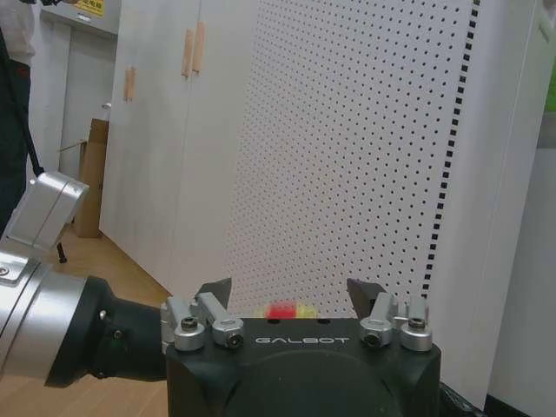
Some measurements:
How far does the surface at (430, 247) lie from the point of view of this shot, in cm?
50.5 cm
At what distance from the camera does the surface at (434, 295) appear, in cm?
49.8 cm
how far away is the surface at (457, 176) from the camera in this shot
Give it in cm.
48.5 cm
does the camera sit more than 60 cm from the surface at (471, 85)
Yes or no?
No
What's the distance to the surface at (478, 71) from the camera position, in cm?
46.9 cm
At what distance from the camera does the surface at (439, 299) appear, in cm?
50.0 cm
